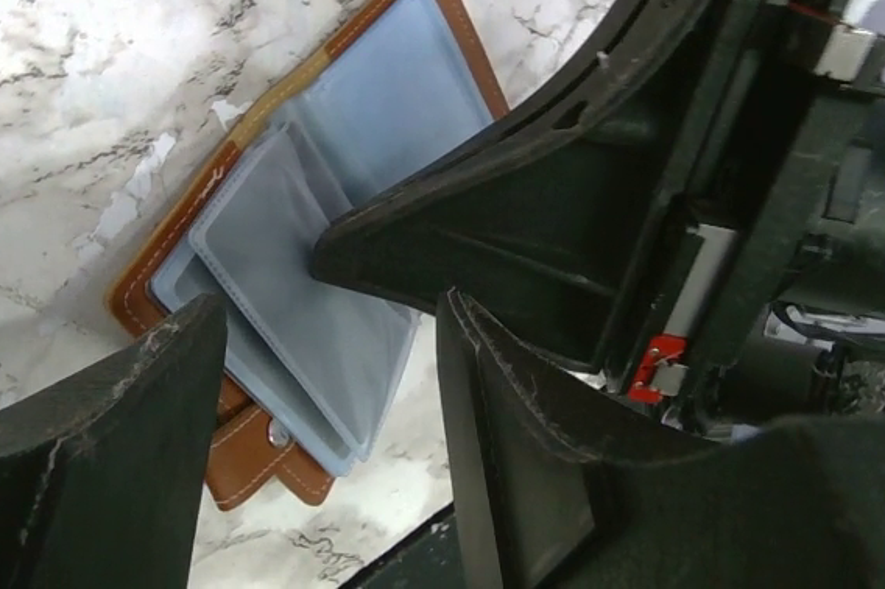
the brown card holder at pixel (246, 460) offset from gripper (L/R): 3 cm left
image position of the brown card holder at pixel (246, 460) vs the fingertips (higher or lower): lower
